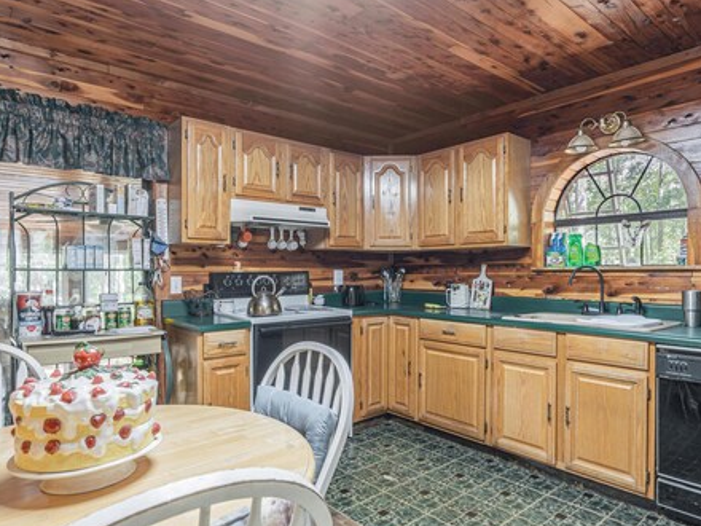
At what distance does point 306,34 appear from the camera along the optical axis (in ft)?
8.09

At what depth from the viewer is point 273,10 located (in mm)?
2257

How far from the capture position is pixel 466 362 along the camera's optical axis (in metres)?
3.11

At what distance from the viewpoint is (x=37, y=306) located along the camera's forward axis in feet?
8.90

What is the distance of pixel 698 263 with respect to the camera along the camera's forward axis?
8.50 ft

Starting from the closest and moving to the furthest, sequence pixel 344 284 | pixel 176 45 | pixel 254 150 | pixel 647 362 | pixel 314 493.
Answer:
1. pixel 314 493
2. pixel 647 362
3. pixel 176 45
4. pixel 254 150
5. pixel 344 284

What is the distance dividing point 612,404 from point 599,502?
517 mm

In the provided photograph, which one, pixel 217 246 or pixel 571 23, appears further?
pixel 217 246

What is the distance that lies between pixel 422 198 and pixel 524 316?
4.17ft

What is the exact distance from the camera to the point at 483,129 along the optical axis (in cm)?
374

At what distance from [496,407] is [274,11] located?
2534 millimetres

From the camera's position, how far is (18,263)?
9.36 ft

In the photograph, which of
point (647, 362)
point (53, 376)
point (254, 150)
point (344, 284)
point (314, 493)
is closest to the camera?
point (314, 493)

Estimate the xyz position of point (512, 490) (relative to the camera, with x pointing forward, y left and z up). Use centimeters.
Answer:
(250, -89, -124)

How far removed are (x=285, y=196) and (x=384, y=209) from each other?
86 centimetres

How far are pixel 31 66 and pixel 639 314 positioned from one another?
3834 mm

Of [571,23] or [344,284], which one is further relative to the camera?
[344,284]

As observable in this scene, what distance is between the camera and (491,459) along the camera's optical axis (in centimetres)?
290

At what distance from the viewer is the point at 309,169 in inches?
144

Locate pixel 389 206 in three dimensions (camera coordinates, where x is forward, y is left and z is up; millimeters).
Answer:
(3922, -335, 469)

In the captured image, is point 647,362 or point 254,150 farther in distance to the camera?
point 254,150

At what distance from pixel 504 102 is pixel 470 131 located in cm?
49

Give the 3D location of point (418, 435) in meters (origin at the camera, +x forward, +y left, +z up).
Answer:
(3.33, -0.49, -1.24)
